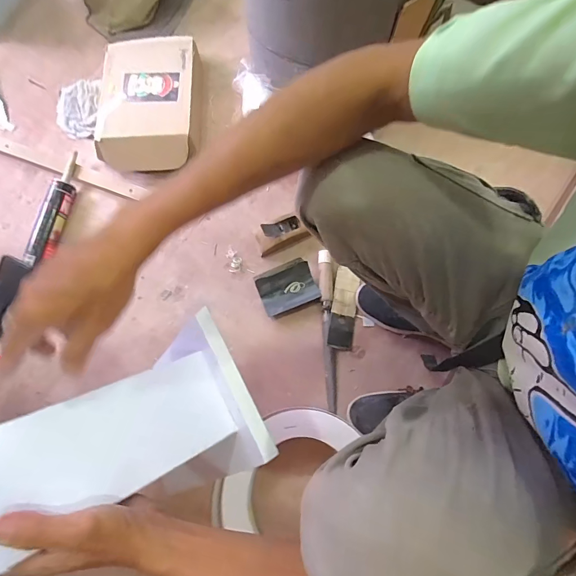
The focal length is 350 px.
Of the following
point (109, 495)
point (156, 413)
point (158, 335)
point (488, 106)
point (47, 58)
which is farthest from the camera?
point (47, 58)

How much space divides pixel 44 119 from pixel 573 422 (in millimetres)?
1122

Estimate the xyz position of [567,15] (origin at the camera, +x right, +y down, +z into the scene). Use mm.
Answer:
(155, -151, 192)

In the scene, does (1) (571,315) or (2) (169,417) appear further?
(2) (169,417)

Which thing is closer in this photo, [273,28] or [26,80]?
[273,28]

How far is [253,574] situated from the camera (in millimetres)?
300

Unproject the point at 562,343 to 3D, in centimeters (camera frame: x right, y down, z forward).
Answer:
(20.2, 4.1, 25.6)

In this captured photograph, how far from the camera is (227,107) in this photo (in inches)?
35.56

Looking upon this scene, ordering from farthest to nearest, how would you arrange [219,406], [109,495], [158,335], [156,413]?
[158,335] → [219,406] → [156,413] → [109,495]

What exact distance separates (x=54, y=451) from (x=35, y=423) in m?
0.031

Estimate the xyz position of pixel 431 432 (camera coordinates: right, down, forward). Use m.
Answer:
(0.117, 0.118, 0.283)

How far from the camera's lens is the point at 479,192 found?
14.44 inches

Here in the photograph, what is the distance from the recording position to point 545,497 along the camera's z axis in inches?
10.81

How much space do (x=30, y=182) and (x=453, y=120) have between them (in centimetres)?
91.1

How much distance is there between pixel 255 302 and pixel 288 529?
400 millimetres

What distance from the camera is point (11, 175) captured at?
2.652 ft

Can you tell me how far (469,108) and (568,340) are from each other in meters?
0.178

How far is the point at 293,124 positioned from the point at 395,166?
0.113 metres

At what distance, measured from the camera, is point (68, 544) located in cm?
27.3

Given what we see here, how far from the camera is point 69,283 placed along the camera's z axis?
9.91 inches

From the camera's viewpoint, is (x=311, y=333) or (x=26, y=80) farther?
(x=26, y=80)

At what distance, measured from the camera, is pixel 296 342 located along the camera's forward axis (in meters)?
0.692

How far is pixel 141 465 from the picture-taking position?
33.8 centimetres
